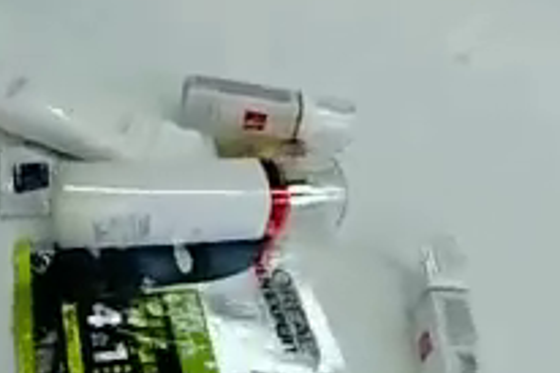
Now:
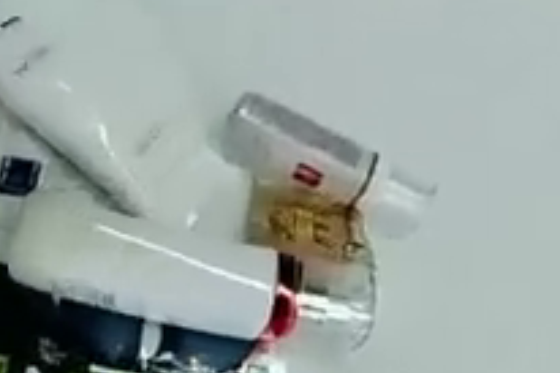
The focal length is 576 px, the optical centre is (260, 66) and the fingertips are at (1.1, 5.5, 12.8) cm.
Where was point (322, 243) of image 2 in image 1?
[286, 156]
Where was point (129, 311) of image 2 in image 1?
[158, 242]
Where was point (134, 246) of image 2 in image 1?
[149, 194]
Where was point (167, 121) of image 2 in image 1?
[133, 114]
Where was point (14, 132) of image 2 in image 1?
[14, 147]
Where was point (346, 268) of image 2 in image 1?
[312, 163]
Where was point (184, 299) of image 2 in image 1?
[201, 218]
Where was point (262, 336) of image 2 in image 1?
[267, 232]
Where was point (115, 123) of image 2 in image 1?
[97, 118]
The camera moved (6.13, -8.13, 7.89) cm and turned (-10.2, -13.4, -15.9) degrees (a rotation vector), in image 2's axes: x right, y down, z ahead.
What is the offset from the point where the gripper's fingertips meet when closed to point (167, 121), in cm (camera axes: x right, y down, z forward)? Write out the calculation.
Same point in image 1: (133, 114)
Lens distortion: small
Corrected for the turn = (133, 114) rotated by (10.2, 13.4, 15.9) degrees = (274, -5)
Disparity in y = -5 - 121 = -126 px
Pixels from centre = -5 - 66 = -71 px
Depth = (focal length * move down - pixels from centre * move ahead) / disparity = (576 * (-8.13) - (-71) * 7.89) / (-126) = (-4682.88 - (-560.19)) / (-126) = -4122.69 / (-126) = 32.7 cm
Right of the camera = (x - centre x) * depth / focal length = (167 - 260) * 32.7 / 576 = -5.3 cm
Down from the camera = (y - centre y) * depth / focal length = (121 - 66) * 32.7 / 576 = 3.1 cm
From the fingertips = (right, down, depth) - fingertips = (-5.3, 3.1, 32.7) - (1.1, 5.5, 12.8) = (-6.4, -2.4, 19.9) cm
Between the fingers? no
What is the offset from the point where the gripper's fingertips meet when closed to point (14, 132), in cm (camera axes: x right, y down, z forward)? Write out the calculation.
Same point in image 1: (14, 147)
Lens distortion: large, but it has little effect on this depth
Corrected for the turn = (14, 147) rotated by (10.2, 13.4, 15.9) degrees = (162, -5)
Disparity in x = 162 - 14 = 148 px
Pixels from centre = 162 - 260 = -98 px
Depth = (focal length * move right - pixels from centre * move ahead) / disparity = (576 * 6.13 - (-98) * 7.89) / 148 = (3530.88 - (-773.22)) / 148 = 4304.1 / 148 = 29.1 cm
Right of the camera: about -13.3 cm
Down from the camera: about 3.6 cm
From the fingertips = (right, down, depth) - fingertips = (-13.3, 3.6, 29.1) - (1.1, 5.5, 12.8) = (-14.4, -1.9, 16.3) cm
Between the fingers? no
